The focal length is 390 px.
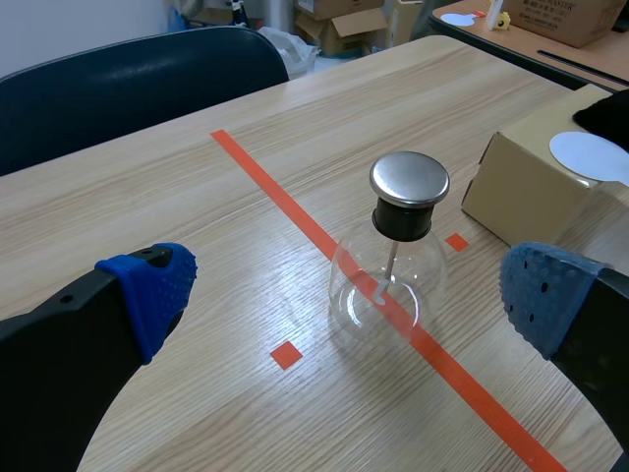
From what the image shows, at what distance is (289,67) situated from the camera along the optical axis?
6.539ft

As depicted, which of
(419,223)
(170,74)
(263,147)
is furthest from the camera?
(170,74)

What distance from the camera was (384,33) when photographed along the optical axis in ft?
6.811

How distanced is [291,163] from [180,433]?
32.3 centimetres

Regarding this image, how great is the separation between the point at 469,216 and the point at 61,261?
1.422 ft

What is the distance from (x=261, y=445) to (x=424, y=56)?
0.684 metres

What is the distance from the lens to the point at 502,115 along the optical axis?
0.576 meters

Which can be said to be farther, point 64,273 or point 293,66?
point 293,66

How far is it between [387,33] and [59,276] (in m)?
2.108

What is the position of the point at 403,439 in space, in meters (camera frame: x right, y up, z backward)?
(0.063, -0.145, -0.284)

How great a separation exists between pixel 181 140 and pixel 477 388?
0.452 metres

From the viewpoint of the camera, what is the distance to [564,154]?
34.1 centimetres

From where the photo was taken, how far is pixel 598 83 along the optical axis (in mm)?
643

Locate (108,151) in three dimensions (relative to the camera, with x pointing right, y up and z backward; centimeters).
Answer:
(-27.2, 11.9, -49.6)

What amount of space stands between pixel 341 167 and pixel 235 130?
162mm

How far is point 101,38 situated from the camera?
1278 millimetres

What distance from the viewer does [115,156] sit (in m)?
0.489

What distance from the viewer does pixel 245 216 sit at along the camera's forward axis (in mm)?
425

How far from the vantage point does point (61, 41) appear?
1.149 m

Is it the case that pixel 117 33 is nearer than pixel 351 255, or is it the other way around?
pixel 351 255

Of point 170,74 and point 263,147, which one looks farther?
point 170,74

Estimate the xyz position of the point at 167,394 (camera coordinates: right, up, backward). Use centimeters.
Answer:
(-11.8, -11.9, -30.1)

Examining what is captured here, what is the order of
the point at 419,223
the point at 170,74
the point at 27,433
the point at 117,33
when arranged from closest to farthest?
the point at 27,433, the point at 419,223, the point at 170,74, the point at 117,33
